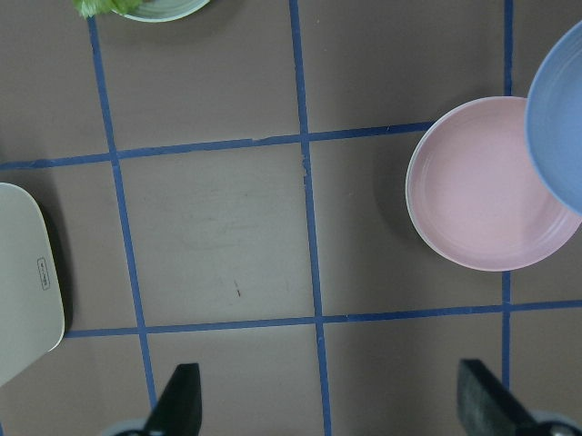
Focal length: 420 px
- Estimate the true distance between the spot at pixel 552,186 and the spot at pixel 427,236. No need to be exact. Spell it out.
- fourteen centimetres
- Check: the spot at pixel 360,336 nearer than 130 centimetres to camera?
- yes
- What distance separates the spot at pixel 360,336 from the spot at pixel 88,77? No need to be exact. Spell it out.
- forty-eight centimetres
- I'd like to know the distance between the spot at pixel 208,183 and the spot at pixel 395,167. No need to be exact. Spell it out.
- twenty-three centimetres
- What distance separates the spot at pixel 88,77 from the camera? No need to be exact. Spell it out.
- fifty-two centimetres
- Tell me how far into the scene the spot at pixel 427,236 sits, measured from the camera. No need to be exact. Spell it out.
- fifty centimetres
- closer to camera: the spot at pixel 395,167 or the spot at pixel 536,147?
- the spot at pixel 536,147
- For this image, determine the depth of the spot at pixel 208,183. No need to be exact. Spell it out.
- fifty-three centimetres
